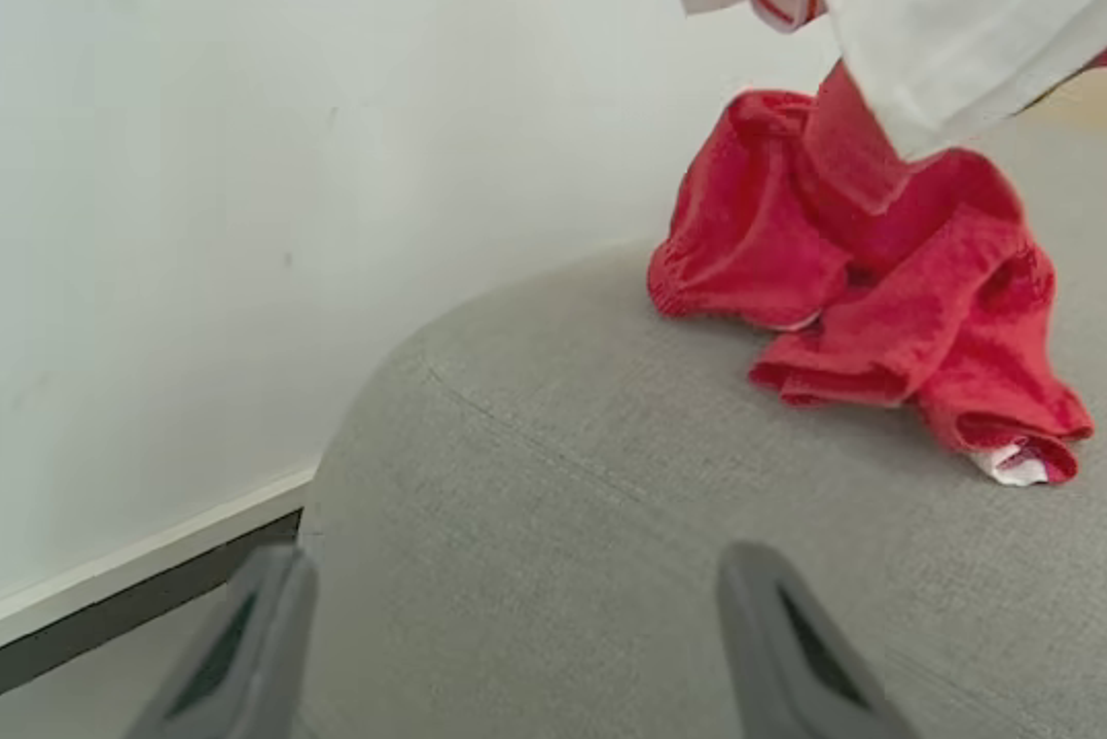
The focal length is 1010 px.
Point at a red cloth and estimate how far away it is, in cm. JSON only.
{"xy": [850, 250], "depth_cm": 45.3}
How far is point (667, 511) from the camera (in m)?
0.40
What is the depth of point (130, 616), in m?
0.73
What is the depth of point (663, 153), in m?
1.01
